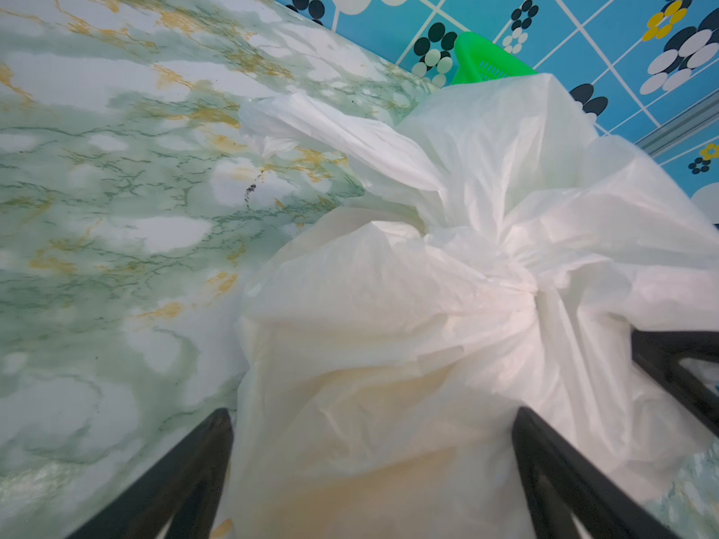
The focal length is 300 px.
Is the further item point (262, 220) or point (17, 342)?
point (262, 220)

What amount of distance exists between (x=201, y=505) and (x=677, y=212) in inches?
7.21

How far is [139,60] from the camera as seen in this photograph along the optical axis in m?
0.22

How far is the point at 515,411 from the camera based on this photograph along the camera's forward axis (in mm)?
92

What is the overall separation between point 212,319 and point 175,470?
115 millimetres

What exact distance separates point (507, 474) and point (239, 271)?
0.559 feet

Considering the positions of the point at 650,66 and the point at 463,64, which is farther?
the point at 650,66

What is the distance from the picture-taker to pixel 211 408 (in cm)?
16.5

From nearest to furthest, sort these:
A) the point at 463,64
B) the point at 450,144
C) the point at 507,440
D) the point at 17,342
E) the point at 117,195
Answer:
the point at 507,440, the point at 450,144, the point at 17,342, the point at 117,195, the point at 463,64

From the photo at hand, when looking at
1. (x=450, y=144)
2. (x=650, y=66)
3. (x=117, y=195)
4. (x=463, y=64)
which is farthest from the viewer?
(x=650, y=66)

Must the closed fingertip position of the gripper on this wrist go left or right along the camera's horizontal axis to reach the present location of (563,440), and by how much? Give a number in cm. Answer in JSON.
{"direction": "right", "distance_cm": 4.8}

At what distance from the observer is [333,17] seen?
38.3 centimetres

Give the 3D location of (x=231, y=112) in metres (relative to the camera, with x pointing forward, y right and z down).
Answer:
(0.240, -0.103, -0.119)

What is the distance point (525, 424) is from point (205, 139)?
24.7 centimetres

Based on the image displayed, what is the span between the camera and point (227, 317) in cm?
18.4

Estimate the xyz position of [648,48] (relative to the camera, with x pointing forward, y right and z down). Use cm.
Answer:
(45.7, 47.9, -34.3)

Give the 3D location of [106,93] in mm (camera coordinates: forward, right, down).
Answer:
(198, -166, -109)

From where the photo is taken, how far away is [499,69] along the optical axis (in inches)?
14.01

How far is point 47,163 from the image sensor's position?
169 mm

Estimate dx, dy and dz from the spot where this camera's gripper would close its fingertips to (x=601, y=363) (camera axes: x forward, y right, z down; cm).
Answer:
(0.9, 8.3, -1.4)

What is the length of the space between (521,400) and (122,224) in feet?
0.69

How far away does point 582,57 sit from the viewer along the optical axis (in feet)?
1.52

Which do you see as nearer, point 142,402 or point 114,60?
point 142,402

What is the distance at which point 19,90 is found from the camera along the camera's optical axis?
175 millimetres

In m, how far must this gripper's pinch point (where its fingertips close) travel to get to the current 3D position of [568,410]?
0.07

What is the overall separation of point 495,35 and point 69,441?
1.928 ft

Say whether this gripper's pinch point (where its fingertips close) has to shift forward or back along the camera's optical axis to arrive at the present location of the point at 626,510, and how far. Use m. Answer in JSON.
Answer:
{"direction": "back", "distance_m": 0.041}
